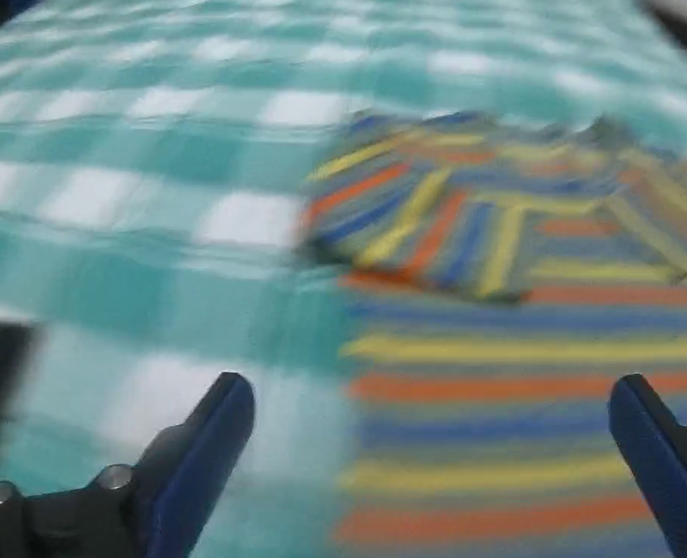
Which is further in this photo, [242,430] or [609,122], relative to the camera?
[609,122]

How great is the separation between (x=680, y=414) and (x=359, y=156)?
33.0cm

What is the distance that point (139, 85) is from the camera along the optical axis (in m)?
0.530

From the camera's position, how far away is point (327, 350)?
28.1 cm

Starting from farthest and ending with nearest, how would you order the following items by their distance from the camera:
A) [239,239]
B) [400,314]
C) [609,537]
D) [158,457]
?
[239,239] > [400,314] > [609,537] > [158,457]

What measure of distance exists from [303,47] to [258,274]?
429 mm

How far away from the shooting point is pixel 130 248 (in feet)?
1.108

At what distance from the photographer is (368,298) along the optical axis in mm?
303

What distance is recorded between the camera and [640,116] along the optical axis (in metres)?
0.483

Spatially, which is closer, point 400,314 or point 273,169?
point 400,314

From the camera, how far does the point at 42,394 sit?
25.3 centimetres

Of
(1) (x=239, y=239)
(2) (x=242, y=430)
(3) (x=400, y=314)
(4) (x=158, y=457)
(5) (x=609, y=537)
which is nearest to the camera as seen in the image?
(4) (x=158, y=457)

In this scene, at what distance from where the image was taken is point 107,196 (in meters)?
0.380

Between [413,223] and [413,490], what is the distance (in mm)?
197

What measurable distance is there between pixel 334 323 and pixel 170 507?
0.223 metres

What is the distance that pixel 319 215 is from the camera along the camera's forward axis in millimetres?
357

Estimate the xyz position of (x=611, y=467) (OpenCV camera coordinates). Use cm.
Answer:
(14.2, 10.8, 21.4)

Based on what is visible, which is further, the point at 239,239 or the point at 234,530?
the point at 239,239

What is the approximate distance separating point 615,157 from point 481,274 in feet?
0.783

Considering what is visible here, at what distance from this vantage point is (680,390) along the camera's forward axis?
24.0cm

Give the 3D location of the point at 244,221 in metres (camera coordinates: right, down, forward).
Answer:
(-0.078, -0.043, 0.360)

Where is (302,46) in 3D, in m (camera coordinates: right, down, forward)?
(-0.070, -0.327, 0.613)

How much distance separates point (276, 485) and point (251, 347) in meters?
0.090
